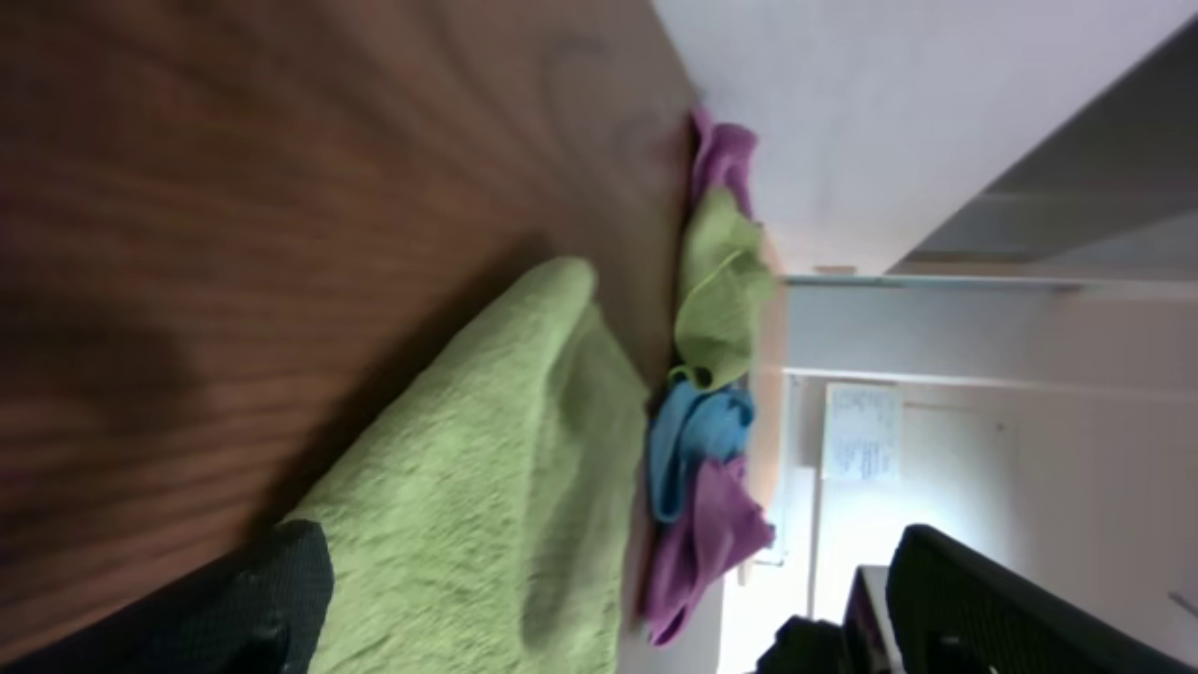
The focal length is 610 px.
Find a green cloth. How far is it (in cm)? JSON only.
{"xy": [725, 278], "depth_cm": 52.2}
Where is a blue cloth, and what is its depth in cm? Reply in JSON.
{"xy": [701, 424], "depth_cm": 53.4}
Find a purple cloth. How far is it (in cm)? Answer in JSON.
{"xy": [721, 532], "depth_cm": 53.7}
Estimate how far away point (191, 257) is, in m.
0.109
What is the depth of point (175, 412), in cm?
10.7
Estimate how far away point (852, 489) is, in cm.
355.1
